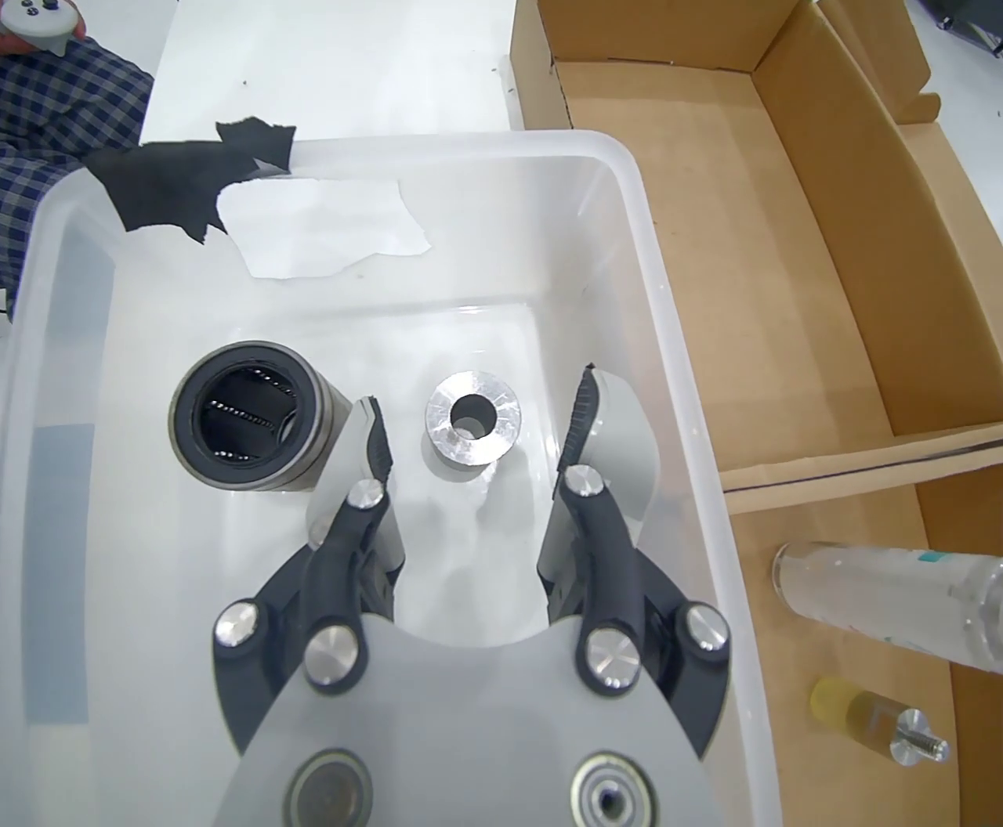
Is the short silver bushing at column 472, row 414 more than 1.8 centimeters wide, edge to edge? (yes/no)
yes

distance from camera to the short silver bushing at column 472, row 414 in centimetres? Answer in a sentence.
The distance from the camera to the short silver bushing at column 472, row 414 is 16 centimeters.

